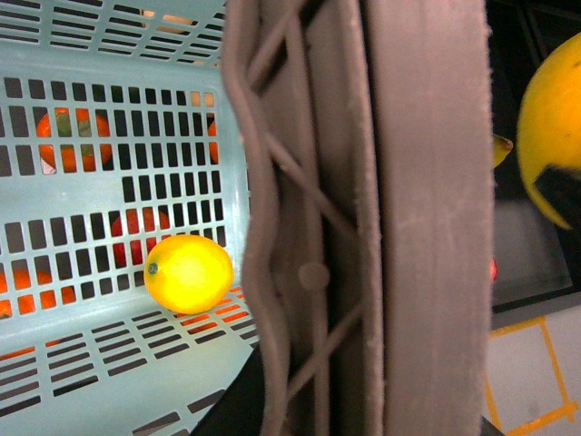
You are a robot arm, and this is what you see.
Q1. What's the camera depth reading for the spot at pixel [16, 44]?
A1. 22.5 centimetres

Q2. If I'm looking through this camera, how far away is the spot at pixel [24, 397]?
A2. 21.5 centimetres

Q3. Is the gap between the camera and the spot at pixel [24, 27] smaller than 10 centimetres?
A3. No

